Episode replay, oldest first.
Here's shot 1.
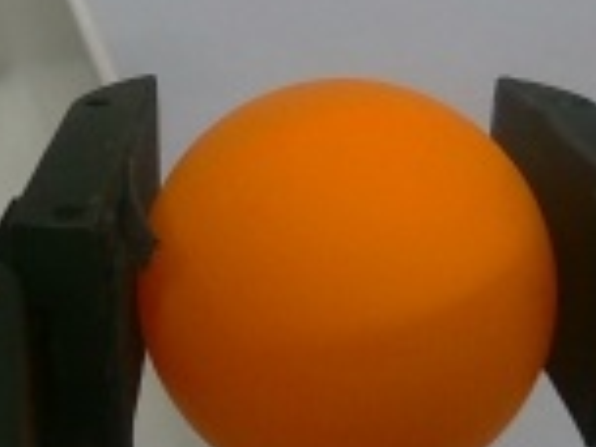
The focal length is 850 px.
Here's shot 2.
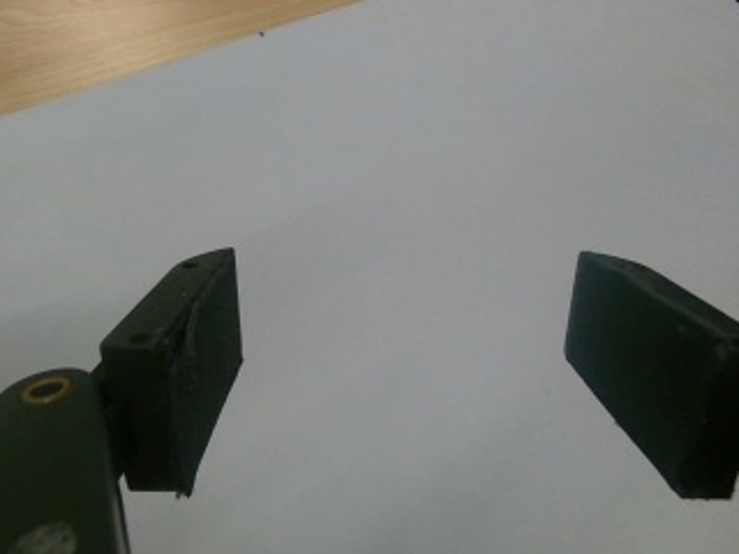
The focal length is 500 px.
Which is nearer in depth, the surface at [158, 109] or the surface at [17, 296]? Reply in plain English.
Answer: Between the surface at [17, 296] and the surface at [158, 109], the nearer to the camera turns out to be the surface at [17, 296].
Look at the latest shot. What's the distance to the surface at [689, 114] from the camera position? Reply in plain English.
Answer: The camera's distance to the surface at [689, 114] comes out to 35 centimetres.
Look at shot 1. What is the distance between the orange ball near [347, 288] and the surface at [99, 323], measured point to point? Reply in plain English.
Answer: The 3D distance between the orange ball near [347, 288] and the surface at [99, 323] comes to 2 centimetres.
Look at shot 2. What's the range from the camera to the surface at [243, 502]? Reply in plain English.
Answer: In camera coordinates, the surface at [243, 502] has a depth of 19 centimetres.
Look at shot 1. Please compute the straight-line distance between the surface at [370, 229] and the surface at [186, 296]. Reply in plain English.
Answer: A straight line from the surface at [370, 229] to the surface at [186, 296] would be 2 centimetres long.
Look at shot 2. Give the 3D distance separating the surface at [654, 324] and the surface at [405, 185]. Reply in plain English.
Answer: The distance from the surface at [654, 324] to the surface at [405, 185] is 20 centimetres.
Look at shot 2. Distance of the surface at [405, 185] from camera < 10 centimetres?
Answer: no
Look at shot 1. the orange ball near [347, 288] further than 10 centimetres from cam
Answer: no
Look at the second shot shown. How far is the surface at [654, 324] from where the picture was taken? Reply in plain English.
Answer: The estimated depth of the surface at [654, 324] from the camera is 8 centimetres.
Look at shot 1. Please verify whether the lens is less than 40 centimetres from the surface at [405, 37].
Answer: yes
